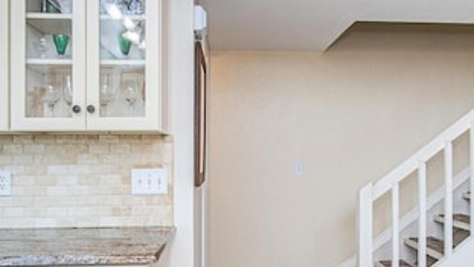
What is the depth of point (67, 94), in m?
2.107
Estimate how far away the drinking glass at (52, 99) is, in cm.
210.2
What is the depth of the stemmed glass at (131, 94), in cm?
214.3
